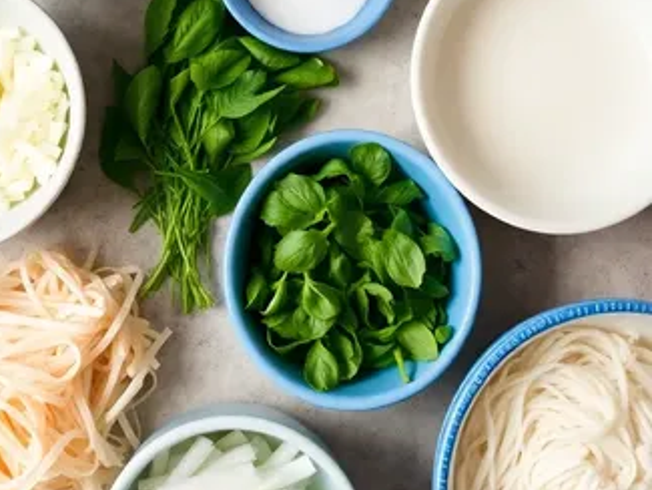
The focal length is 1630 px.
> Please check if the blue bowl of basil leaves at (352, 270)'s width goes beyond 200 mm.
no
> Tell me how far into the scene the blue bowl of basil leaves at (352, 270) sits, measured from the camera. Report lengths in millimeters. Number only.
725
